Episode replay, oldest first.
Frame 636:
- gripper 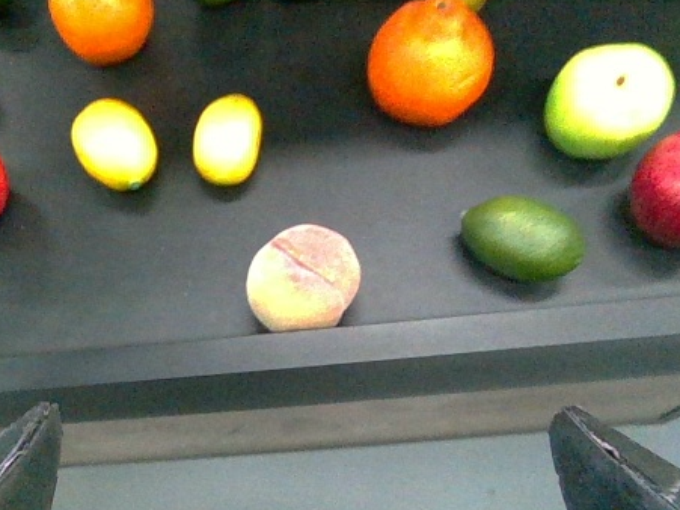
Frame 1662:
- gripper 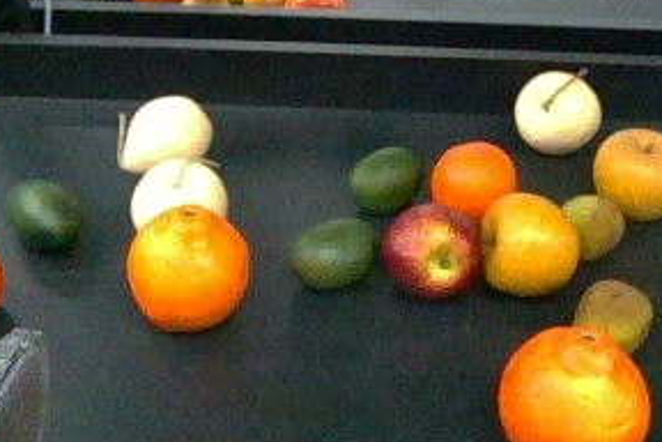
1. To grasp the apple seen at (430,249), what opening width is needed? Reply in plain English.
To grasp the apple seen at (430,249), the gripper must open about 8.1 cm.
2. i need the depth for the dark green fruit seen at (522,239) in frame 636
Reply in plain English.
The estimated depth of the dark green fruit seen at (522,239) in frame 636 from the camera is 39.5 cm.
